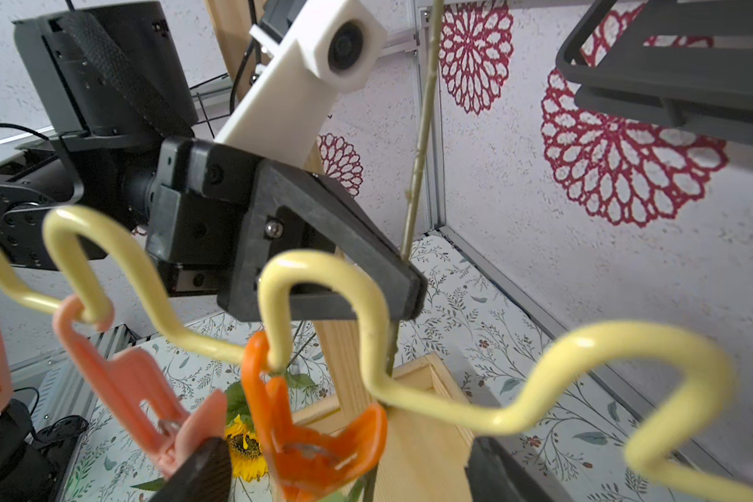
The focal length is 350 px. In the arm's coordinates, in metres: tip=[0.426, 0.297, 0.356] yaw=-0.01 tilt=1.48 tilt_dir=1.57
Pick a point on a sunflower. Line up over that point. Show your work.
Sunflower: at (253, 462)
Going straight down, the gripper lands: below the image
Gap right in the image: about -0.184 m
Gap up in the image: about 0.198 m
Image right, in the arm's axes = (cos(yaw), sin(yaw)) = (cos(-0.01), sin(-0.01)) = (1.000, -0.010)
Image up, in the arm's axes = (-sin(yaw), cos(yaw)) = (0.010, 1.000)
Move = gap right * image right + gap up * image up = -0.184 * (1.000, -0.010) + 0.198 * (0.010, 1.000) = (-0.182, 0.200) m
New position = tip + move = (0.426, 0.297) + (-0.182, 0.200) = (0.244, 0.497) m
Distance to move = sqrt((-0.182)^2 + 0.200^2) = 0.270 m
Lined up already (within 0.02 m)? 0.270 >= 0.02, so no
